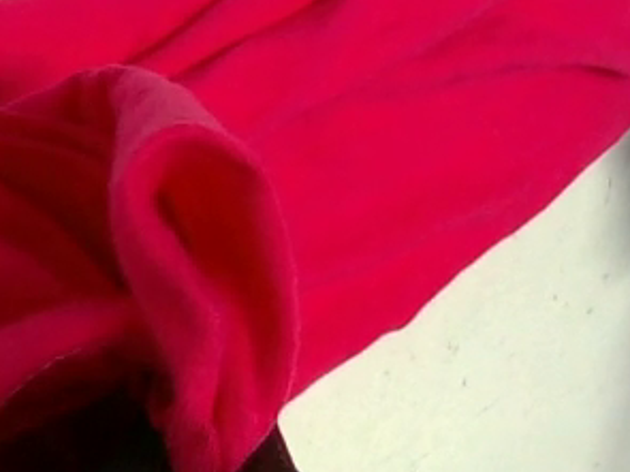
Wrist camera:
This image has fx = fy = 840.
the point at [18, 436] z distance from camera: 12 cm
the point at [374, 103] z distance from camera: 26 cm
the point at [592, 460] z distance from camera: 55 cm
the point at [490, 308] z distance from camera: 38 cm
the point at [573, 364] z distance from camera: 47 cm
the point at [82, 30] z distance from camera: 18 cm
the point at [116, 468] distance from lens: 10 cm
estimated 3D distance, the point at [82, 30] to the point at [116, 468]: 11 cm
